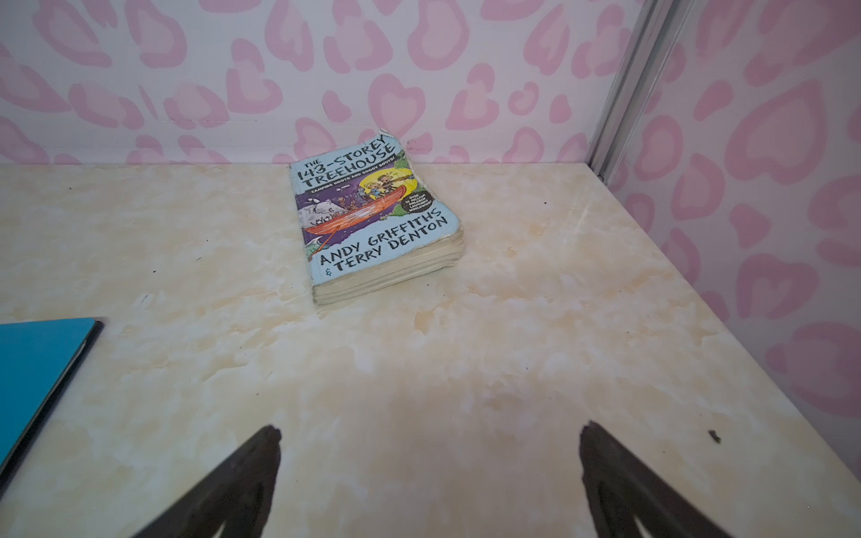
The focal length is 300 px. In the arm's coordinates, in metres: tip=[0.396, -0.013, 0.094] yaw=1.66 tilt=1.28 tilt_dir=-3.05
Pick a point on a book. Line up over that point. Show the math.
Book: at (381, 232)
Going straight down, the gripper lands at: (423, 507)
Error right in the picture ≈ -0.037 m
Error up in the picture ≈ 0.178 m
Picture right, in the arm's axes = (cos(yaw), sin(yaw)) = (cos(1.66), sin(1.66)) = (-0.089, 0.996)
Picture up, in the arm's axes = (-sin(yaw), cos(yaw)) = (-0.996, -0.089)
Move = error right × picture right + error up × picture up = -0.037 × (-0.089, 0.996) + 0.178 × (-0.996, -0.089) = (-0.174, -0.053) m
Target = tip + move = (0.396, -0.013) + (-0.174, -0.053) = (0.222, -0.066) m
Length of the move = √((-0.174)² + (-0.053)²) = 0.182 m
Lined up to begin with (within 0.02 m)? 0.182 ≥ 0.02, so no
